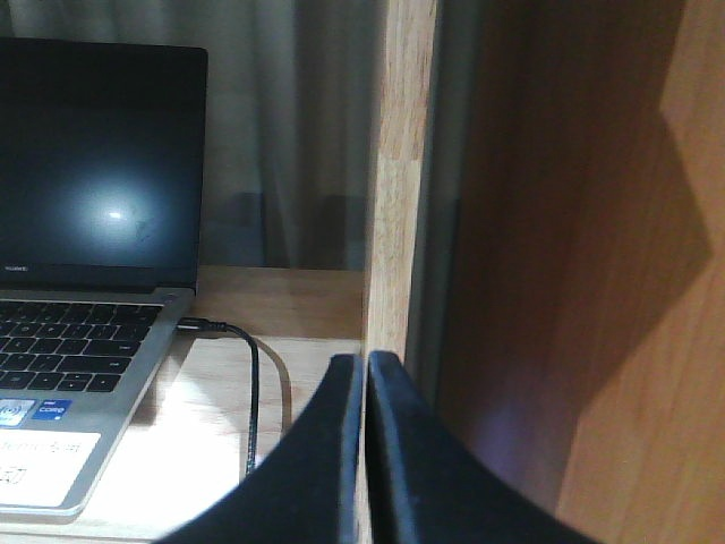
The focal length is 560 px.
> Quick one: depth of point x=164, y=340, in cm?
45.8 cm
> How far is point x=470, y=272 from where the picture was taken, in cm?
71.1 cm
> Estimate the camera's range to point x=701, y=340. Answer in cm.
31.1 cm
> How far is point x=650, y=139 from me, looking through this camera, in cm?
35.0 cm
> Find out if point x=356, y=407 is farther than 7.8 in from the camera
No
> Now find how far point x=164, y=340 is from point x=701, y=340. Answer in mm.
377 mm
